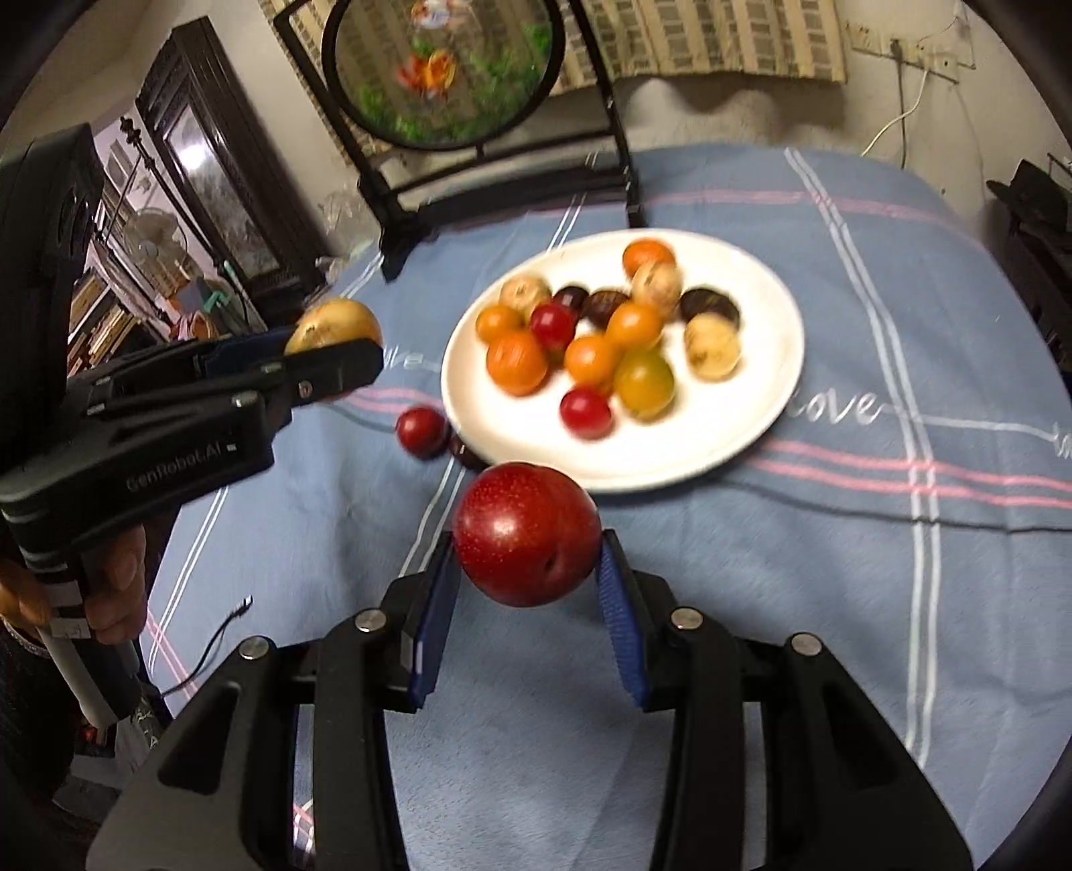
Query: Does the red apple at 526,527 have a width larger than 8 centimeters?
Result: No.
Query: With respect to the red apple, where is the white oval plate at 712,421 in depth from the camera: farther or closer?
Result: farther
Query: Judging by the photo, is the red apple more to the left or more to the right than the white oval plate at 712,421?
Result: left
